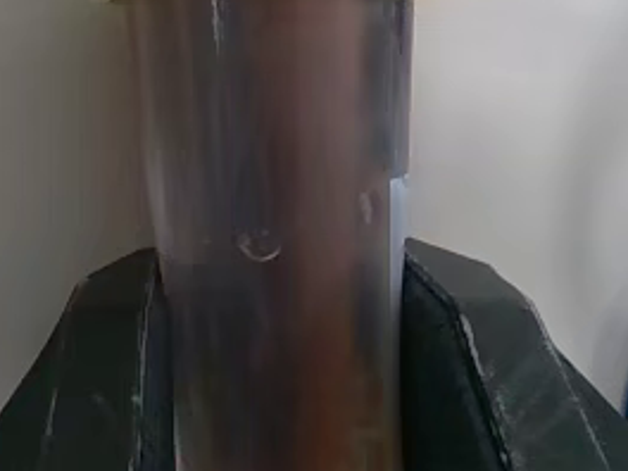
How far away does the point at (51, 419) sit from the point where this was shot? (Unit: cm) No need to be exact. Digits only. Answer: 7
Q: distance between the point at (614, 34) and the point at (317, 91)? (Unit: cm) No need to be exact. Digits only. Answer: 7
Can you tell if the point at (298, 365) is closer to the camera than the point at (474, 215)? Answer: yes
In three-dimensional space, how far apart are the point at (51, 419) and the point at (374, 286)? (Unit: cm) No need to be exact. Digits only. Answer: 3
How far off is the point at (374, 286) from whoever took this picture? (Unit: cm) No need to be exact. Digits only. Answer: 8
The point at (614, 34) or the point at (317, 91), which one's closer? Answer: point at (317, 91)
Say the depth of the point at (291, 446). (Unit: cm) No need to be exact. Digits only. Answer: 8
